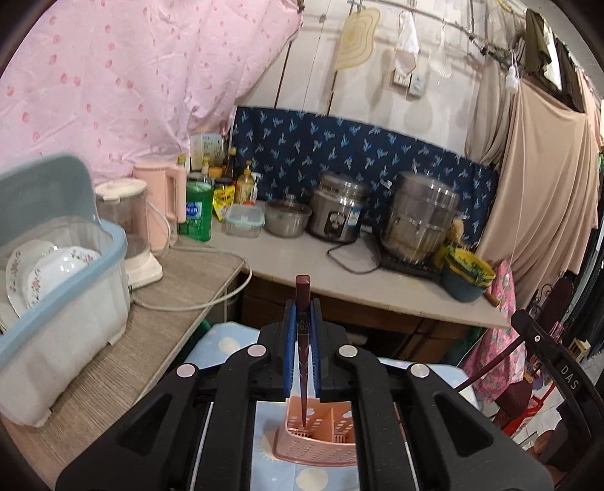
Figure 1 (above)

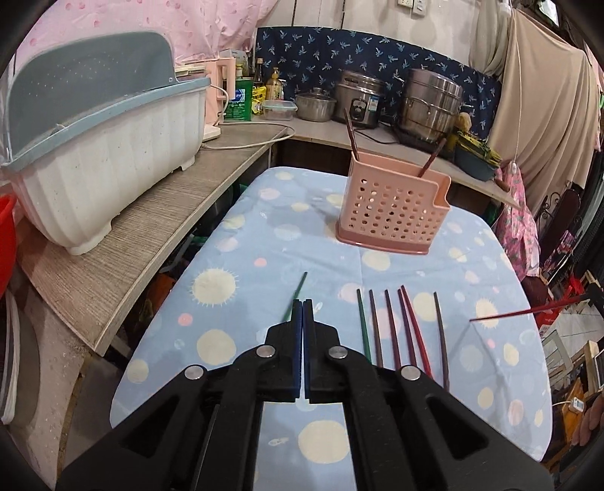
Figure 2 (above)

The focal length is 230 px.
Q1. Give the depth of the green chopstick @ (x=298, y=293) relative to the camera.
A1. Roughly 31.2 cm

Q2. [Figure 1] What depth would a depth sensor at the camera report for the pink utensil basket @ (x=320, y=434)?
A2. Roughly 25.1 cm

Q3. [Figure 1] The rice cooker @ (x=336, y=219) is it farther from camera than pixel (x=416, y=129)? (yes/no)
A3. No

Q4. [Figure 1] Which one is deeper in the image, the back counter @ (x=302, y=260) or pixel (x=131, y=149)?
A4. The back counter @ (x=302, y=260)

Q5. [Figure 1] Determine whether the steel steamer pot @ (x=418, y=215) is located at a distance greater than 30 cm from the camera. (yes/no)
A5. Yes

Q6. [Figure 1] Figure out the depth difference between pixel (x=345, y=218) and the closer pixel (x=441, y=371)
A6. Roughly 43.2 cm

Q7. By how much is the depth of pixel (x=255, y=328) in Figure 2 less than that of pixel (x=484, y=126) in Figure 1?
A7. 57.4 cm

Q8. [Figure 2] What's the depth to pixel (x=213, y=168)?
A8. Roughly 43.0 cm

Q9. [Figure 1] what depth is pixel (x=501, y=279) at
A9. Roughly 84.1 cm

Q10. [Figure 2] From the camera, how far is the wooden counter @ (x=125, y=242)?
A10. Roughly 25.4 cm

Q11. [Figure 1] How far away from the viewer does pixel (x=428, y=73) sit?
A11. Roughly 87.1 cm

